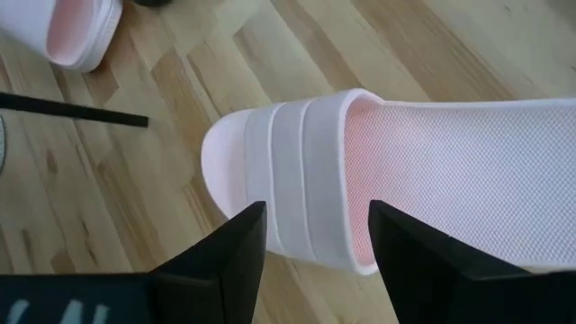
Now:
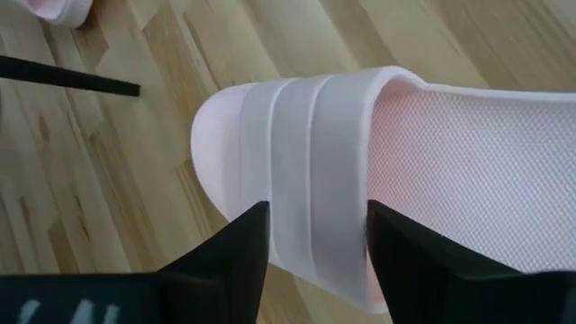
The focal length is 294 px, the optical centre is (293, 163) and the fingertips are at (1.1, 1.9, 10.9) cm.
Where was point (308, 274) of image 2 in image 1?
[305, 254]
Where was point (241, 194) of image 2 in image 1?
[248, 200]
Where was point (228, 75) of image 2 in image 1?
[226, 104]
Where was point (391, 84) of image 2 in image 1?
[356, 102]
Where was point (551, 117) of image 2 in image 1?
[483, 121]
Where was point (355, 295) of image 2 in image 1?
[346, 264]
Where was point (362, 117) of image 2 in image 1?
[338, 130]
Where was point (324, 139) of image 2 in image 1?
[312, 149]
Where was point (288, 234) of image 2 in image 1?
[289, 222]
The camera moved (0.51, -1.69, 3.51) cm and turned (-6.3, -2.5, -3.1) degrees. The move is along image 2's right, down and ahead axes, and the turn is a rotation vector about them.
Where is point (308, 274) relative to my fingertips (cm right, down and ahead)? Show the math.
In image 1: (305, 254)
Lens distortion: small
With the camera's turn undone = (305, 254) rotated by (6.3, 2.5, 3.1) degrees = (313, 221)
Disparity in y = 221 - 274 = -53 px
Pixels from centre = 221 - 163 = 58 px
Depth = (focal length · move down - pixels from centre · move ahead) / disparity = (294 · (-1.69) - 58 · 3.51) / (-53) = (-496.86 - 203.58) / (-53) = -700.44 / (-53) = 13.2 cm
Right of the camera = (x - centre x) · depth / focal length = (308 - 293) · 13.2 / 294 = 0.7 cm
Down from the camera = (y - centre y) · depth / focal length = (274 - 163) · 13.2 / 294 = 5.0 cm
From the fingertips = (right, down, depth) - fingertips = (0.7, 5.0, 13.2) - (1.1, 1.9, 10.9) = (-0.4, 3.1, 2.3) cm
Between the fingers? no
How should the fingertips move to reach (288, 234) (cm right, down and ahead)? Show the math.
In image 1: (289, 222)
Lens distortion: small
With the camera's turn undone = (289, 222) rotated by (6.3, 2.5, 3.1) degrees = (300, 189)
Disparity in y = 189 - 234 = -45 px
Pixels from centre = 189 - 163 = 26 px
Depth = (focal length · move down - pixels from centre · move ahead) / disparity = (294 · (-1.69) - 26 · 3.51) / (-45) = (-496.86 - 91.26) / (-45) = -588.12 / (-45) = 13.1 cm
Right of the camera = (x - centre x) · depth / focal length = (288 - 293) · 13.1 / 294 = -0.2 cm
Down from the camera = (y - centre y) · depth / focal length = (234 - 163) · 13.1 / 294 = 3.2 cm
From the fingertips = (right, down, depth) - fingertips = (-0.2, 3.2, 13.1) - (1.1, 1.9, 10.9) = (-1.3, 1.3, 2.2) cm
Between the fingers? no
